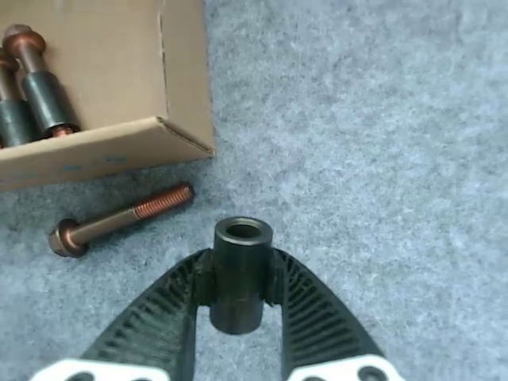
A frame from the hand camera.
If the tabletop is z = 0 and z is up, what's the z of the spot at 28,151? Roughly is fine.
5 cm
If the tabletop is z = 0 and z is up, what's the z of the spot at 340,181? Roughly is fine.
0 cm
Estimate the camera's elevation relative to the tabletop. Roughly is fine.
16 cm
